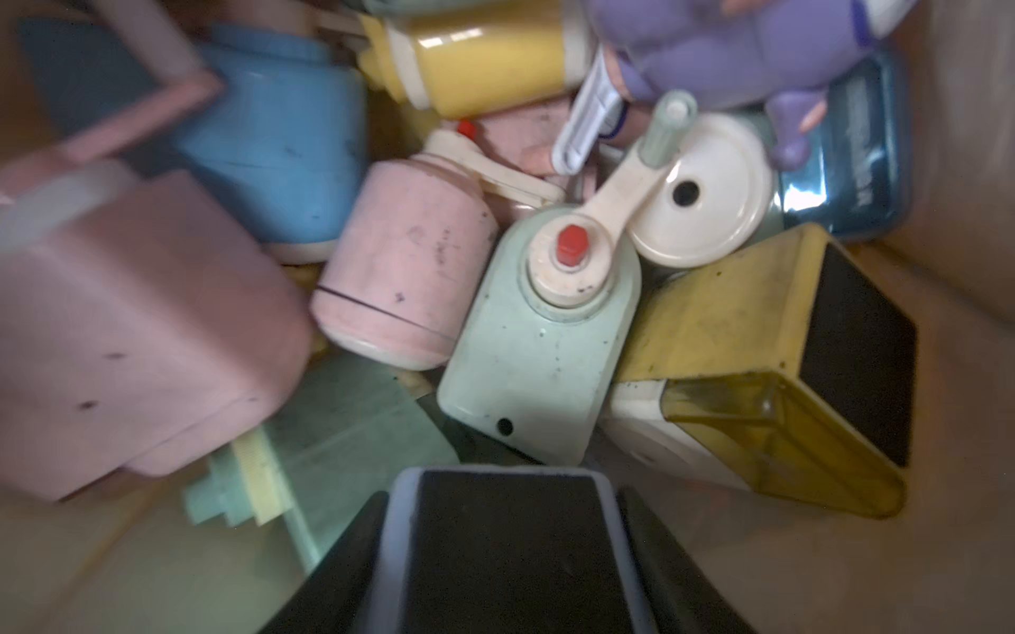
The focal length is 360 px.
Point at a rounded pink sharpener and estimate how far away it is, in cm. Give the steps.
Position in the image: (406, 275)
Edge pixels: (342, 233), (477, 288)
Apparent size = √((477 - 342)² + (288 - 233)²) = 146 px
True size ≈ 4.9 cm
Depth = focal length × true size / apparent size = 360 × 4.9 / 146 = 12.1 cm
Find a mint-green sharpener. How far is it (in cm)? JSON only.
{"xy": [541, 351], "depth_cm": 12.1}
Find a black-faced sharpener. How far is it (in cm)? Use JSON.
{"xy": [859, 354], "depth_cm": 8.9}
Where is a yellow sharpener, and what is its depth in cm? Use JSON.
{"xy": [769, 351], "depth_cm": 8.4}
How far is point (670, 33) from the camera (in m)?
0.095
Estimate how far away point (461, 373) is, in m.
0.125
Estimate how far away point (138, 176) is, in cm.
9.3
